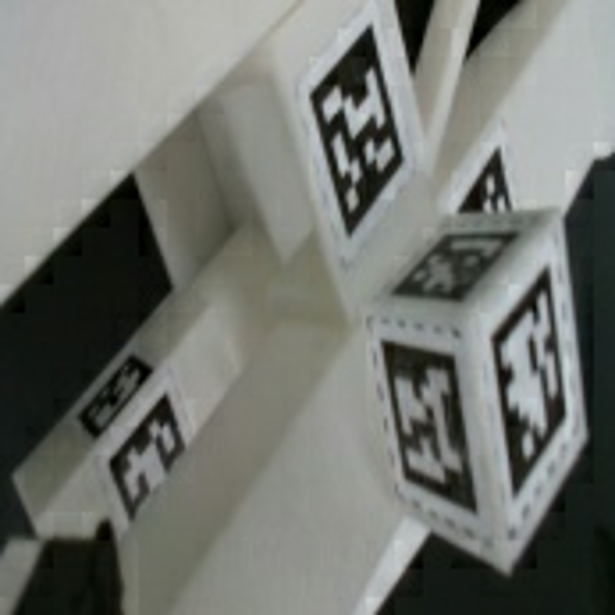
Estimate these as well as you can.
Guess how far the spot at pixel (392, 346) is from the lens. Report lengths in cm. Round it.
Approximately 11 centimeters.

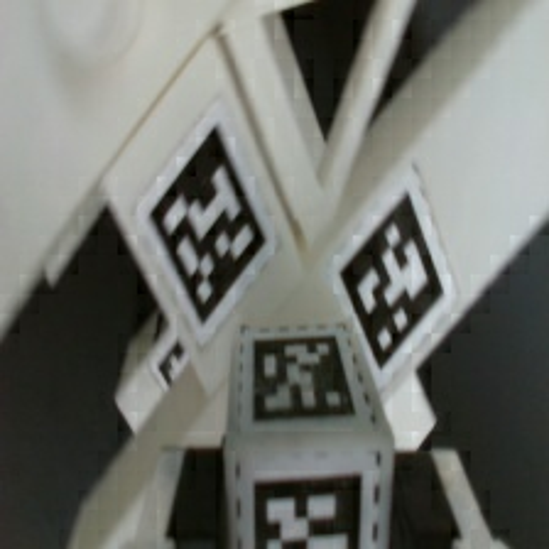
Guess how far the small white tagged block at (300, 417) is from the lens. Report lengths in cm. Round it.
Approximately 7 centimeters.

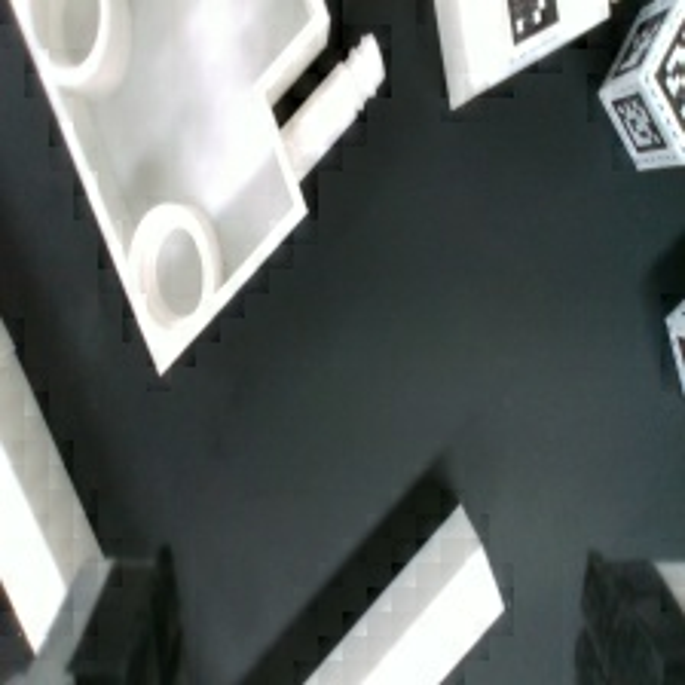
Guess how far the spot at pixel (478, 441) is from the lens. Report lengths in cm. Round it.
Approximately 24 centimeters.

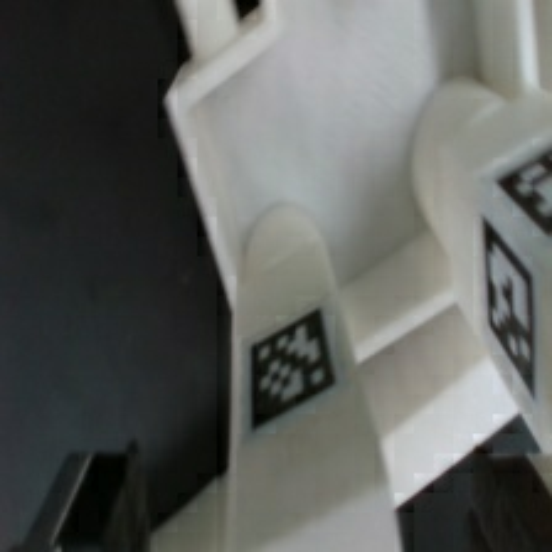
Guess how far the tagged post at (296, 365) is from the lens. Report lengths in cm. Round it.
Approximately 9 centimeters.

